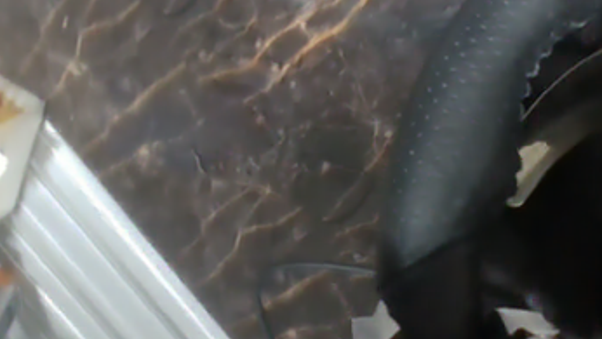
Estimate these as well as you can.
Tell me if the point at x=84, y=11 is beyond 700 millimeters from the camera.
No.
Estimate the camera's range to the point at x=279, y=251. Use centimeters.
47.6 centimeters.
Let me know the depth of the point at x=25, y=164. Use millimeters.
487 millimeters.
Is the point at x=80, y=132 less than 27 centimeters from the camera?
No.
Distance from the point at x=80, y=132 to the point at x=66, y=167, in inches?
1.1 inches.
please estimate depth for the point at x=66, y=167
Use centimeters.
49.2 centimeters.
